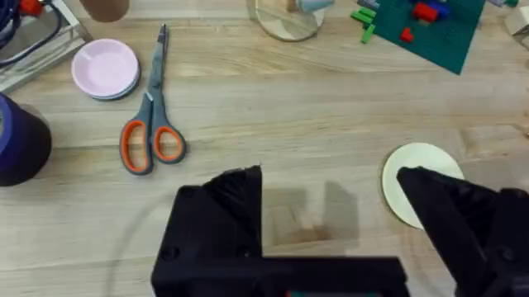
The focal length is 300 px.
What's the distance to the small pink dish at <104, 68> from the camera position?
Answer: 15.3in
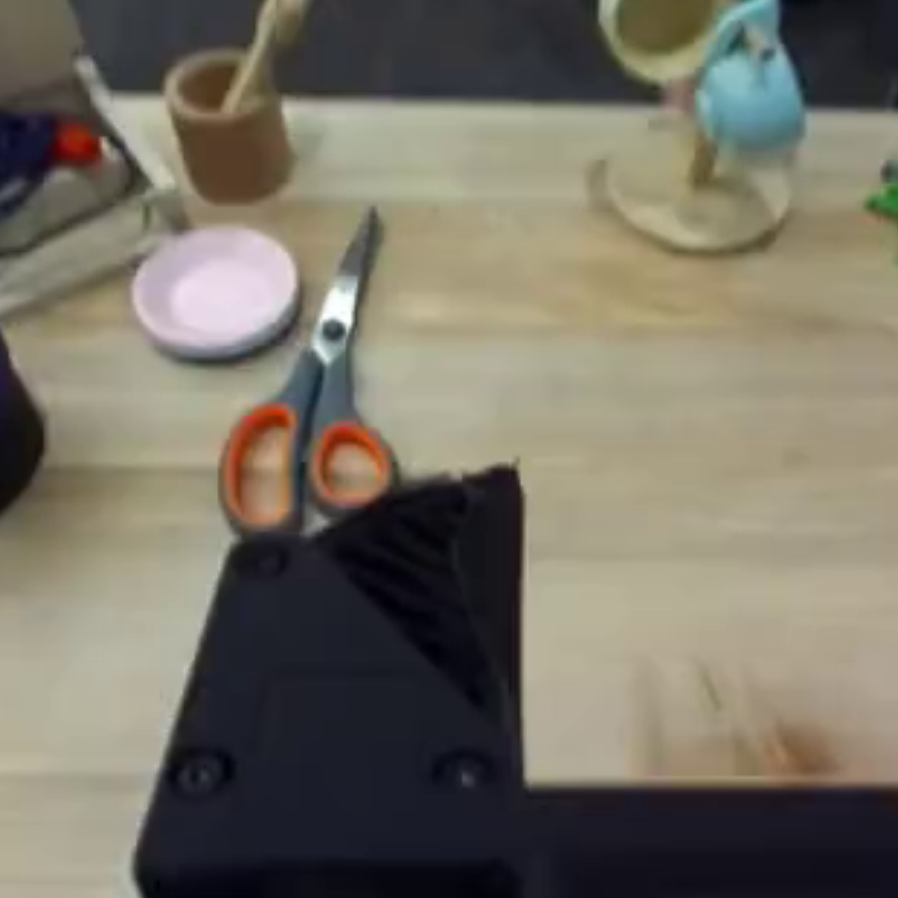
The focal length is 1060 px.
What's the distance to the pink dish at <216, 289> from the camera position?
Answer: 20.9in
